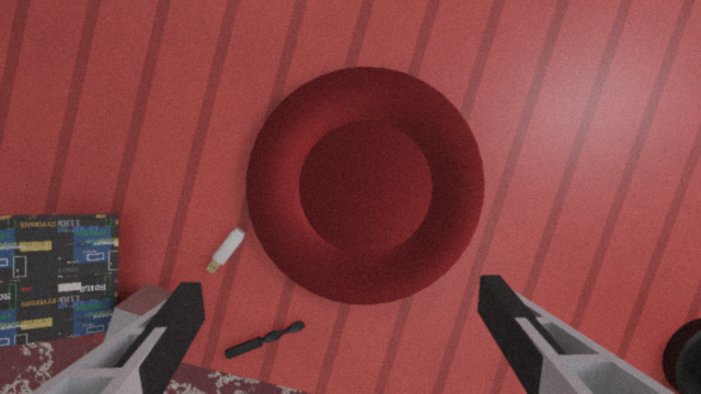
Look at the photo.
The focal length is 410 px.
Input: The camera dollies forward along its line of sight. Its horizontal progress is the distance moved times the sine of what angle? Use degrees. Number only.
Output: 7
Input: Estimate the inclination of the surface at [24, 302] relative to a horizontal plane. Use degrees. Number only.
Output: 29
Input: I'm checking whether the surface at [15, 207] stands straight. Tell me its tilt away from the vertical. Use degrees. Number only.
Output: 90
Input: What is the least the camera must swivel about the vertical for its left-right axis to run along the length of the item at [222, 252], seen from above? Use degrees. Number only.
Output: 52
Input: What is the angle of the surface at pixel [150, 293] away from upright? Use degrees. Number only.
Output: 0
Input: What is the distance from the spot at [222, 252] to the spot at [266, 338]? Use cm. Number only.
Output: 9.5
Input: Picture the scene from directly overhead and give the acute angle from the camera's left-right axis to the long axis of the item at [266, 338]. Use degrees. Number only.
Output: 22
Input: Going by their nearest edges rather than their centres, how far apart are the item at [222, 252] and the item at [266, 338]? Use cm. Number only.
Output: 7.5
